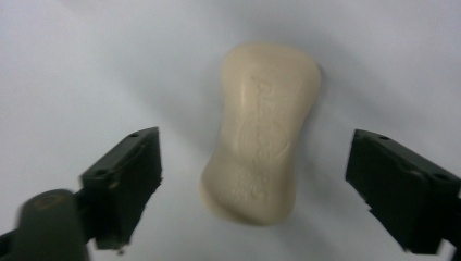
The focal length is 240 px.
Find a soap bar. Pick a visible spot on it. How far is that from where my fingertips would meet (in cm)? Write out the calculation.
Where the fingertips would meet: at (248, 144), depth ≈ 11.2 cm
Soap bar: at (263, 133), depth ≈ 11.2 cm
Ahead = object depth - fingertip depth = 11.2 - 11.2 = 0.0 cm
Right of the fingertips ≈ 0.7 cm
Down from the fingertips ≈ -0.5 cm
Distance = sqrt(ahead^2 + right^2 + down^2) = sqrt(0.0^2 + 0.7^2 + (-0.5)^2) = 0.9 cm
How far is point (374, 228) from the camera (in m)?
0.15
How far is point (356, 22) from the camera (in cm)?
13.8
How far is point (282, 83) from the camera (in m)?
0.11
